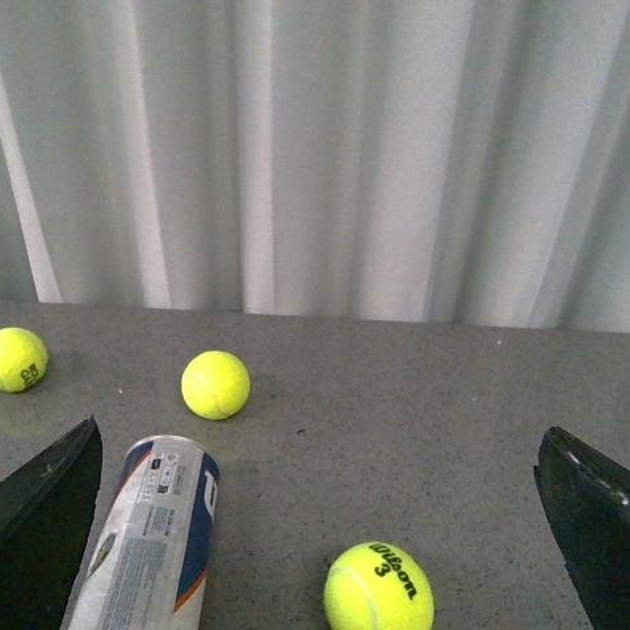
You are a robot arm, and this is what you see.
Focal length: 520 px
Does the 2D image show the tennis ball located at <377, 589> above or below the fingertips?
Below.
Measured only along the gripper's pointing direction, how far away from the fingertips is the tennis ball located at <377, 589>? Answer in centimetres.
11.1 cm.
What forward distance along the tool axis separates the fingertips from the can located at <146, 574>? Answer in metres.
0.115 m.
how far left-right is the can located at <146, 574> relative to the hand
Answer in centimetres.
8.0 cm left.
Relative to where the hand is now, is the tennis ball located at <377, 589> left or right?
Right.
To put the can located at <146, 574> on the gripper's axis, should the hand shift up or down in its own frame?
Down.
